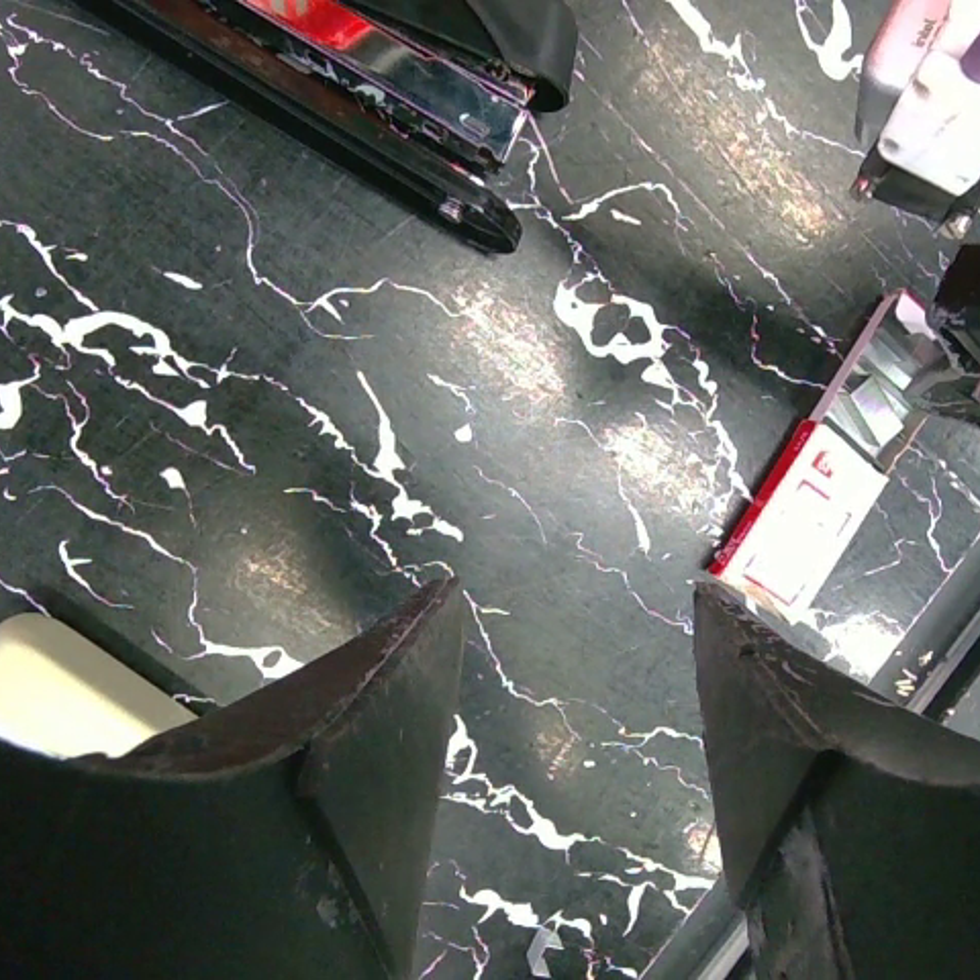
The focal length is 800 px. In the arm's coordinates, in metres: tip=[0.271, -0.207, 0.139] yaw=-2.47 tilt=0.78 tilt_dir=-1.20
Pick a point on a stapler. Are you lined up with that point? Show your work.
Stapler: at (368, 70)
Spot straight below the gripper: (473, 506)
Gap right in the picture ≈ -0.034 m
Gap up in the picture ≈ 0.126 m
Picture right, in the arm's axes = (cos(yaw), sin(yaw)) = (cos(-2.47), sin(-2.47)) = (-0.783, -0.622)
Picture up, in the arm's axes = (-sin(yaw), cos(yaw)) = (0.622, -0.783)
Move = gap right × picture right + gap up × picture up = -0.034 × (-0.783, -0.622) + 0.126 × (0.622, -0.783) = (0.105, -0.078) m
New position = tip + move = (0.271, -0.207) + (0.105, -0.078) = (0.376, -0.285) m
Length of the move = √(0.105² + (-0.078)²) = 0.131 m
Lined up (within 0.02 m)? 0.131 ≥ 0.02, so no
